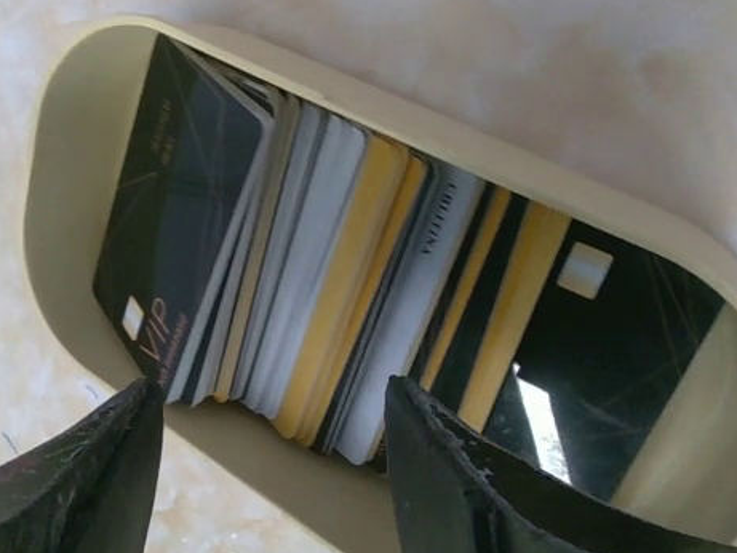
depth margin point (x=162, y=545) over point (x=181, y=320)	0.08 m
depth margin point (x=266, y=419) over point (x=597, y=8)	0.03 m
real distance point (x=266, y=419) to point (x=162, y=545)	0.11 m
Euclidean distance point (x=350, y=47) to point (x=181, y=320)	0.08 m
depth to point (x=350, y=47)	0.18 m
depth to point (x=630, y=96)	0.16 m
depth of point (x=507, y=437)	0.17 m
